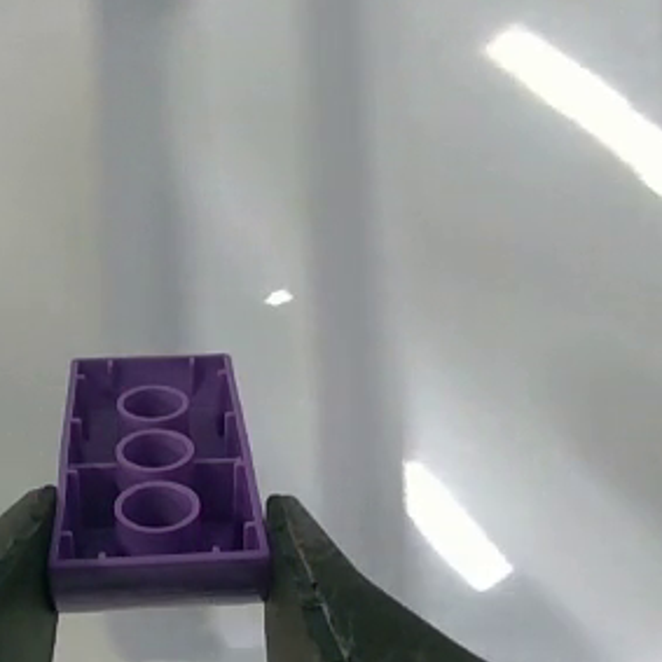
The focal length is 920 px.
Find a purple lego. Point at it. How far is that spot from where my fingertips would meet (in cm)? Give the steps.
Where the fingertips would meet: at (163, 513), depth ≈ 14.9 cm
Purple lego: at (160, 504), depth ≈ 14.6 cm
Ahead = object depth − fingertip depth = 14.6 − 14.9 = -0.3 cm
Right of the fingertips ≈ 0.0 cm
Down from the fingertips ≈ -0.2 cm
Straight-line distance = √(ahead² + right² + down²) = √((-0.3)² + 0.0² + (-0.2)²) = 0.4 cm
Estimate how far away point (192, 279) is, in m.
0.347
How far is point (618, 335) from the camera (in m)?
0.259
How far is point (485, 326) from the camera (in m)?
0.281
